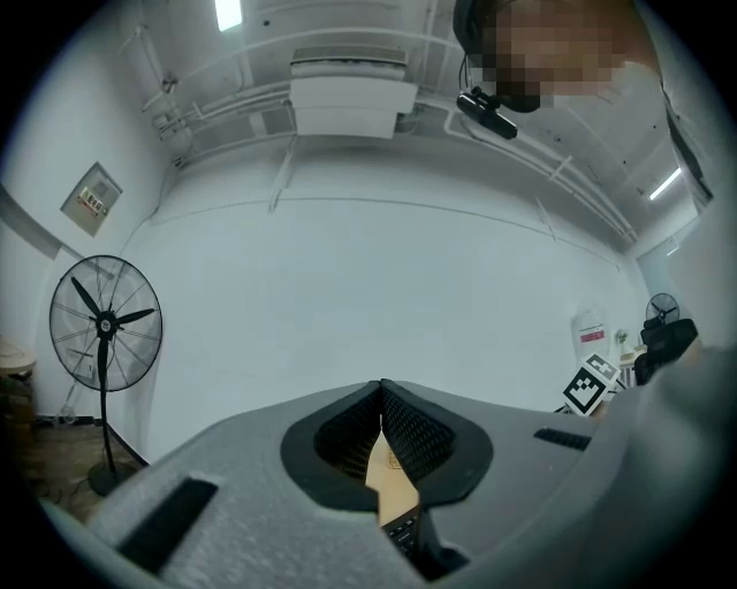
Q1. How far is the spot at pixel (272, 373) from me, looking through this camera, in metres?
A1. ~0.703m

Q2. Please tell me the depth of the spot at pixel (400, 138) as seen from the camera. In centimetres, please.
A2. ~150.5cm

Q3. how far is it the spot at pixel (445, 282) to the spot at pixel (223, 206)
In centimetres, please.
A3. ~170.1cm

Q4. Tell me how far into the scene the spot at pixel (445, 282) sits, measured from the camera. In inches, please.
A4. ~37.2in

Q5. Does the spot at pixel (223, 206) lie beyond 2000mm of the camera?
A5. nope

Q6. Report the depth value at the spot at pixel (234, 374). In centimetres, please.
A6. ~67.5cm

